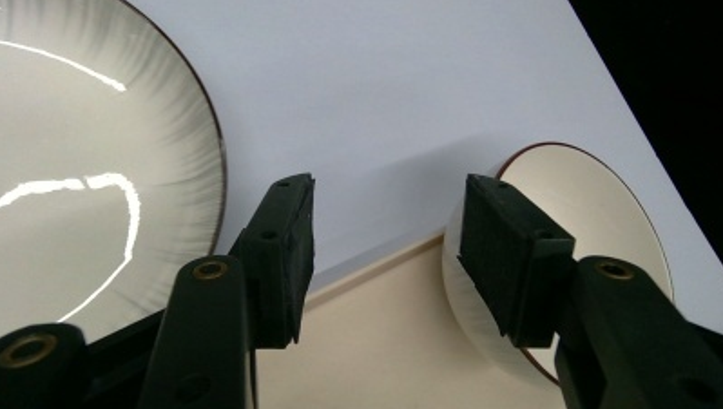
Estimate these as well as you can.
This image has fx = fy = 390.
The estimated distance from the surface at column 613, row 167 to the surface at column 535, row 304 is 296 mm.
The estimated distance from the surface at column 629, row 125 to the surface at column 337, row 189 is 292 mm.
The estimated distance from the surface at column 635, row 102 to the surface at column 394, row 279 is 323 mm.
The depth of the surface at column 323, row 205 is 204 mm.
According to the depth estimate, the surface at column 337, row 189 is 211 mm from the camera.
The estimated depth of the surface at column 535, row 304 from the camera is 80 mm.
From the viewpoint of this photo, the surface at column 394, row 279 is 205 mm away.
